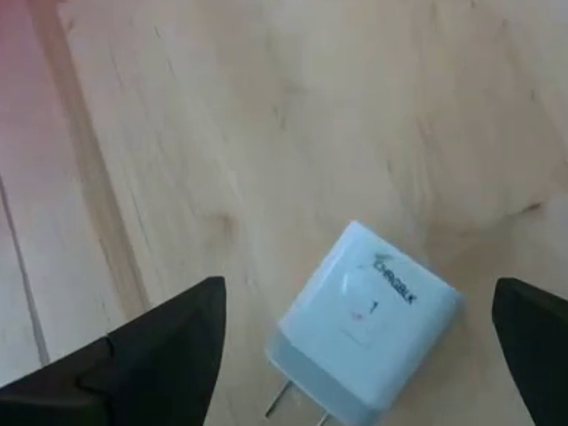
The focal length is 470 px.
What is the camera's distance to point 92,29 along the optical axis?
0.18 metres

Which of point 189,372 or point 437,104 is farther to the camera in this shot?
point 437,104

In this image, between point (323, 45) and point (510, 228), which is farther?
point (323, 45)

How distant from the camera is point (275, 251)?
0.487 feet

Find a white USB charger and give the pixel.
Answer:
[368,320]

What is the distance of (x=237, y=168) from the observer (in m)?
0.16

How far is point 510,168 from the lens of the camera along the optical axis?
132 mm

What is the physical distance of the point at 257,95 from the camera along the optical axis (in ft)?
0.52

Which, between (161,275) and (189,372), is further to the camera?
(161,275)

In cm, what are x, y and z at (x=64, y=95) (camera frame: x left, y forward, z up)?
(8.1, 18.1, 4.4)

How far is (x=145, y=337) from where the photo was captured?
0.247ft

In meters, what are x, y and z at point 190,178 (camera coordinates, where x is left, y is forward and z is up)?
(0.031, 0.161, 0.011)

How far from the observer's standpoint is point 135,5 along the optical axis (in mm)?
179

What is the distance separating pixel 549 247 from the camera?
0.13m

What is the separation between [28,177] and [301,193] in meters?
0.10

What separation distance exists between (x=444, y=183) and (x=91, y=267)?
120mm

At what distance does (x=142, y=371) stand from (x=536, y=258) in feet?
0.35

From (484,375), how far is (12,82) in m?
0.20
